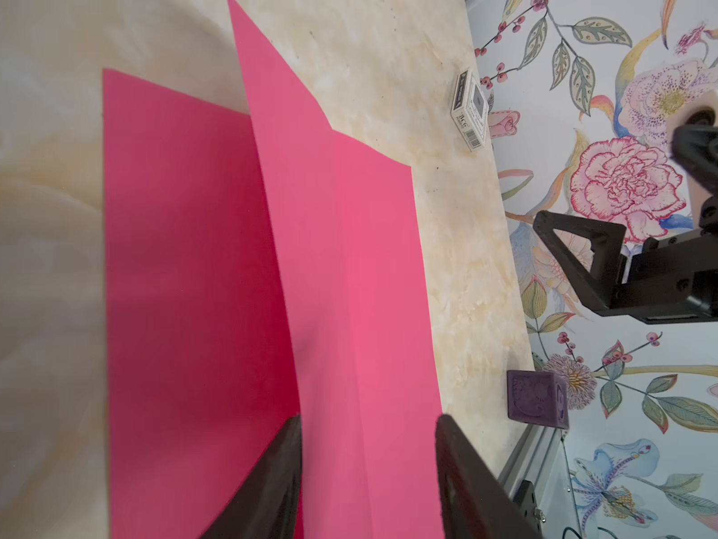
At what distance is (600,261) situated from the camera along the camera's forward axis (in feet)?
0.738

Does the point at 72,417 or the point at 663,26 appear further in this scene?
the point at 663,26

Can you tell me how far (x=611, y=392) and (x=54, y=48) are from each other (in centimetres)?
70.4

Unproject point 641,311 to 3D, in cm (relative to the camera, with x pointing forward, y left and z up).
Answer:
(19.9, -19.4, -2.7)

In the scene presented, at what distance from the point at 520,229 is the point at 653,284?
1.265 feet

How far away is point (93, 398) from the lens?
0.113 meters

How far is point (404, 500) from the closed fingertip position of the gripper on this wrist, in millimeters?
161

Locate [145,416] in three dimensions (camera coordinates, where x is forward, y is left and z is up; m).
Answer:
(0.122, 0.083, -0.053)

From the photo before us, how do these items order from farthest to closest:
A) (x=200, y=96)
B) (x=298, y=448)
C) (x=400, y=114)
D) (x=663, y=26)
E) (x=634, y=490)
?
(x=634, y=490) → (x=663, y=26) → (x=400, y=114) → (x=200, y=96) → (x=298, y=448)

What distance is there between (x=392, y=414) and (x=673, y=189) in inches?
20.24

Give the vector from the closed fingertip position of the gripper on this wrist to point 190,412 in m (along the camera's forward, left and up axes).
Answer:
(0.036, 0.076, -0.008)

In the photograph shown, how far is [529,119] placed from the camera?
0.525m

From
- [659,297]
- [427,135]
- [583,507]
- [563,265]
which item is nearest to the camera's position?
[659,297]

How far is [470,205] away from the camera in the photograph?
15.24 inches

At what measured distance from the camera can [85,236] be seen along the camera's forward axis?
4.61 inches

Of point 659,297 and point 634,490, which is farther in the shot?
point 634,490

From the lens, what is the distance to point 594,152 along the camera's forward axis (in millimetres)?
469

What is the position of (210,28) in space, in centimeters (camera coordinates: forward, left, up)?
(16.3, 8.0, 12.2)

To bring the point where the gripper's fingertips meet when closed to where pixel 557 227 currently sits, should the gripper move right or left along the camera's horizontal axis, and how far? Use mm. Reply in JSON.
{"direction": "right", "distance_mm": 148}

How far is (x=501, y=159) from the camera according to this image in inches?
22.20

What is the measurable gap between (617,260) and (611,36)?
437mm

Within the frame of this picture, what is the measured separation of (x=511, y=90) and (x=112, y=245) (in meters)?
0.640

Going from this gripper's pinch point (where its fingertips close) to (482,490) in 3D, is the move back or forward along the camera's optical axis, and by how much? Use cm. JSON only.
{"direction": "back", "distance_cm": 3.2}

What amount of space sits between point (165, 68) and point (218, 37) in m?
0.040

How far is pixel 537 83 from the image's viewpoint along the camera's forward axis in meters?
0.512

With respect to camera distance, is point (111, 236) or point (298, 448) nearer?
point (298, 448)

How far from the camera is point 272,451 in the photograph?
7.9cm
